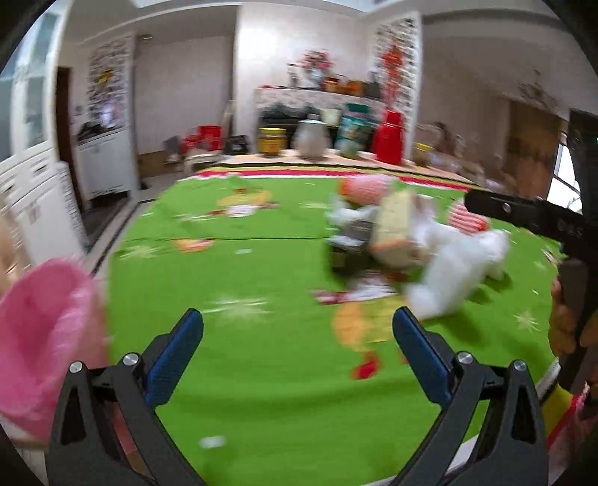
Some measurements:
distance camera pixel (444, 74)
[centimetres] 245 centimetres.
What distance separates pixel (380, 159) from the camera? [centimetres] 89 centimetres.
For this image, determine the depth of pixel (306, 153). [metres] 0.78 metres.
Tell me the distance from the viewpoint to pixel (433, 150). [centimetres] 292 centimetres.
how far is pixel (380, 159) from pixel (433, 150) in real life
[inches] 115 inches.
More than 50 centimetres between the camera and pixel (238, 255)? No.
